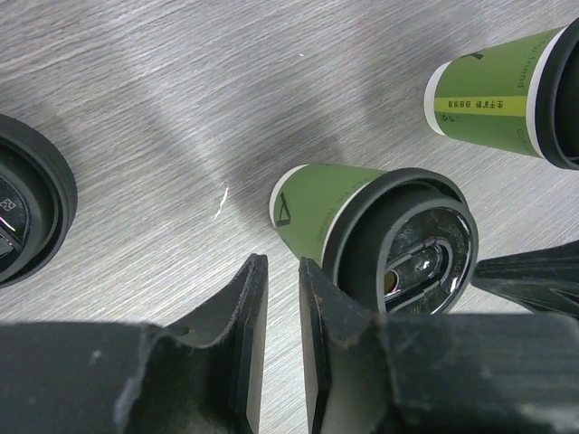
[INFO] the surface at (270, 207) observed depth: 26 cm
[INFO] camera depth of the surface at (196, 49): 21 cm
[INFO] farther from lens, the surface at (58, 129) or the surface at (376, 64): the surface at (376, 64)
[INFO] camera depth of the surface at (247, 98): 23 cm
